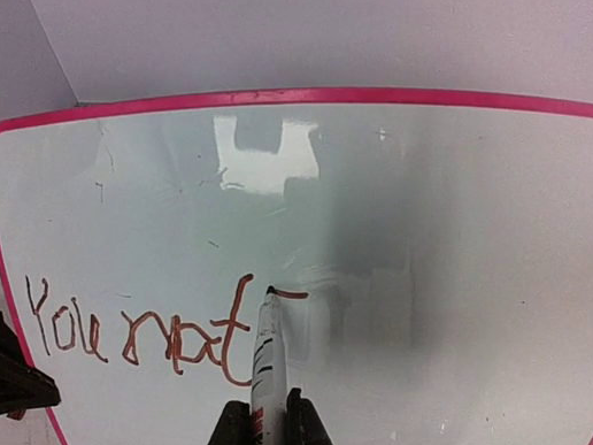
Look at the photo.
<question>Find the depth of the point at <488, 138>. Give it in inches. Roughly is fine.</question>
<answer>Around 5in.</answer>
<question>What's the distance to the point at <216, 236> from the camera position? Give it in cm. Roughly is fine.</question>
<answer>16cm, roughly.</answer>
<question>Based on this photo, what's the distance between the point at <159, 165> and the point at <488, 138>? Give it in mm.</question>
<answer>Best guess: 126mm.</answer>
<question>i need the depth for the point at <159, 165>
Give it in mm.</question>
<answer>Depth: 149mm.</answer>
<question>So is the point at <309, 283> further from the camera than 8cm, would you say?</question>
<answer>yes</answer>
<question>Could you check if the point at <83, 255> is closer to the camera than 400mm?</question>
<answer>yes</answer>
